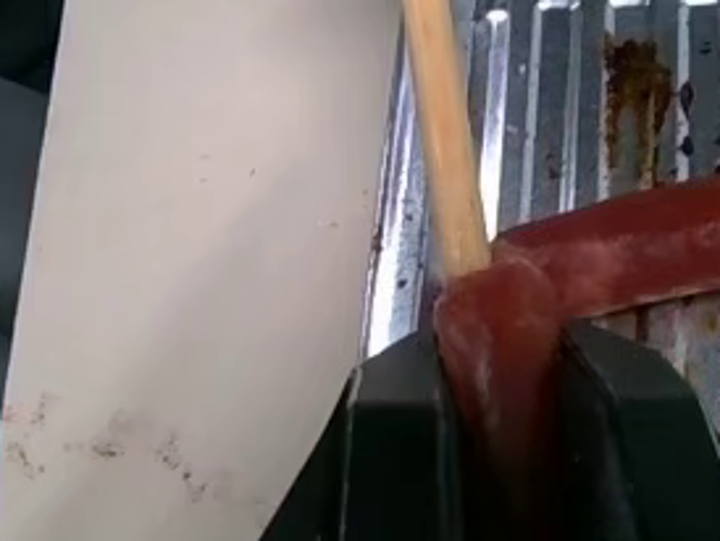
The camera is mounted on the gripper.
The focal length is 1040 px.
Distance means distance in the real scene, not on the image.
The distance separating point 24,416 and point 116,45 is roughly seventy-six millimetres.
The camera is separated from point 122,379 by one hundred eighty-four millimetres.
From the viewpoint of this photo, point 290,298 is one hundred eighty-two millimetres away.
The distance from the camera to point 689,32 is one hundred seventy-five millimetres.
